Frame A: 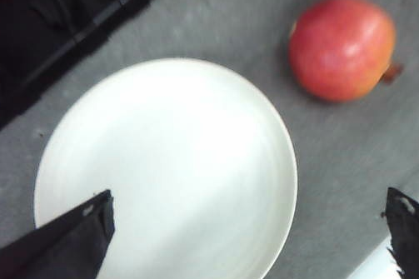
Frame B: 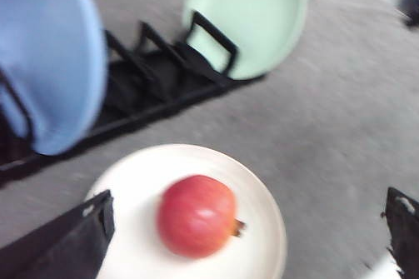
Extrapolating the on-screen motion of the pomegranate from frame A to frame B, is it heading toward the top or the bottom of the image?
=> the bottom
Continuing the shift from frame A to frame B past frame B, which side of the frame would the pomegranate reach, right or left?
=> left
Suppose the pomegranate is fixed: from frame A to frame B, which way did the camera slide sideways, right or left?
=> right
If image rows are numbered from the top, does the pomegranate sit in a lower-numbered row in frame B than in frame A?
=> no
